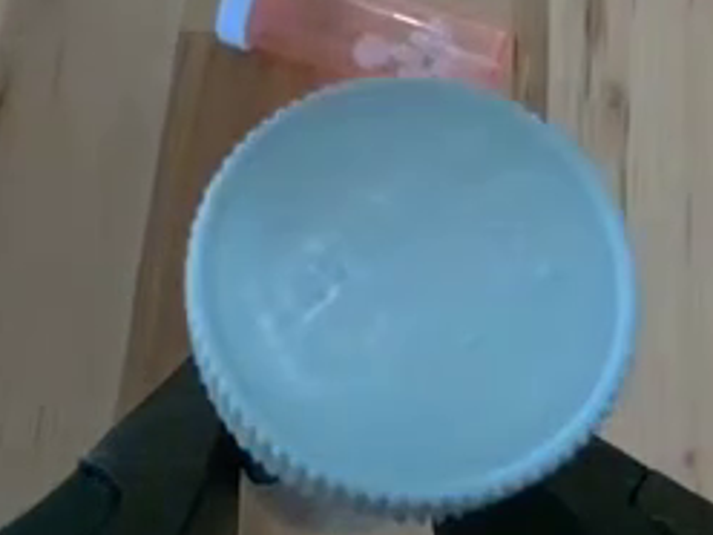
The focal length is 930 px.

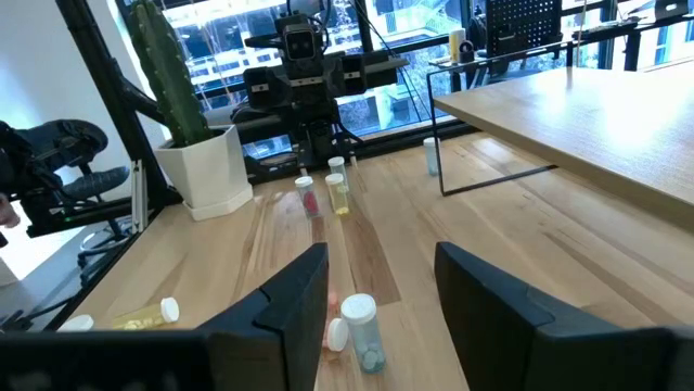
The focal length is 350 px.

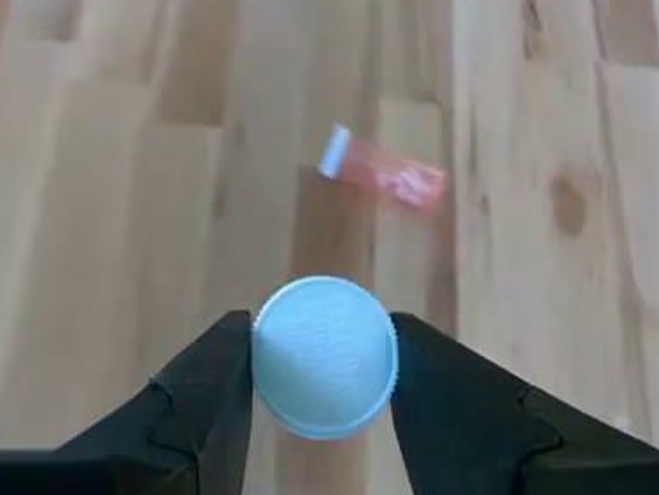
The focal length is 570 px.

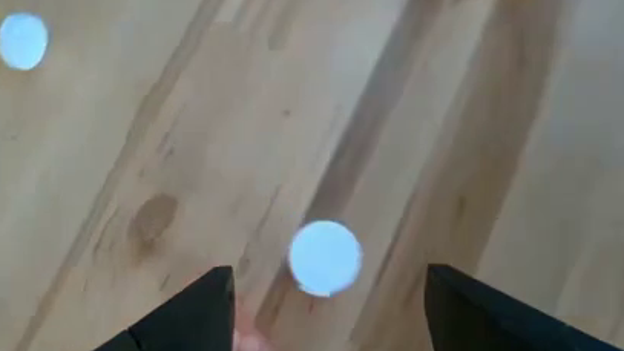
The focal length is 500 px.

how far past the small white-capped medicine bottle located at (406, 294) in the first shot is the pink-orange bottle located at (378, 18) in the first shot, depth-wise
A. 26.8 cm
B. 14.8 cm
B
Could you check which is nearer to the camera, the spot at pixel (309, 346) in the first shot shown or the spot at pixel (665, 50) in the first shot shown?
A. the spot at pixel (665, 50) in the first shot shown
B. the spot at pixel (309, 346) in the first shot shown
B
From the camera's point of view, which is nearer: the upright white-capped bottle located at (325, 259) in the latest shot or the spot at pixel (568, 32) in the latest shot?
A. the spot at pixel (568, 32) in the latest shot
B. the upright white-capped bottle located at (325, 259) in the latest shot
B
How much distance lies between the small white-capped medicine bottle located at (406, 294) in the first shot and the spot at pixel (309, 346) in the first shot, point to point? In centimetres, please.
0.8 cm.
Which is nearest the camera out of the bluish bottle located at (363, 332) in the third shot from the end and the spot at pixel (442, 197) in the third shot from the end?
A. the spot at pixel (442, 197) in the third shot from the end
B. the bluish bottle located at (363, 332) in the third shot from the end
B
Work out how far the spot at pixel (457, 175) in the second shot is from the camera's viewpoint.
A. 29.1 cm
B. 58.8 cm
B
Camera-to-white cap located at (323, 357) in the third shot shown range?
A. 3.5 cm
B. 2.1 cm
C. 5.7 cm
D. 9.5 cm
D
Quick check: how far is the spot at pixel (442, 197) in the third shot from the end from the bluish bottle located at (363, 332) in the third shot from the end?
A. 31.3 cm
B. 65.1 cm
A
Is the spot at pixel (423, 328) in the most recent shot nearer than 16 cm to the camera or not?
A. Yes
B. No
B
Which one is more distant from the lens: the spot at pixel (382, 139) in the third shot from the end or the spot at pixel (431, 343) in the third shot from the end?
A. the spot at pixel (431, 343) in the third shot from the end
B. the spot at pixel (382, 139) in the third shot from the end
B
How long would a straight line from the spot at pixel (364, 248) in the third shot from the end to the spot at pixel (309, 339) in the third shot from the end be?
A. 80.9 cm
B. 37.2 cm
B
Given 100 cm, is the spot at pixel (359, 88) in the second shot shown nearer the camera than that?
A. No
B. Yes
B
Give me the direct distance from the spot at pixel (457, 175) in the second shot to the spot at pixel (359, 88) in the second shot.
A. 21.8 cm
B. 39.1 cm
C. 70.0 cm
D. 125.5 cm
A
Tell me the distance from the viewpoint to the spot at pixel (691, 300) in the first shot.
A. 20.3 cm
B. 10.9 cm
A
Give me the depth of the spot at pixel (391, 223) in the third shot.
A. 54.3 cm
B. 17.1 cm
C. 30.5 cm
C
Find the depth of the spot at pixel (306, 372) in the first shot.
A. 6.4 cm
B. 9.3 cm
A
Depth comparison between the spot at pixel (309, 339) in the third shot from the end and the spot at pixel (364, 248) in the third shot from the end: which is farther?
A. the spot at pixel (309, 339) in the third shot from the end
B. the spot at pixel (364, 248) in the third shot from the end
B
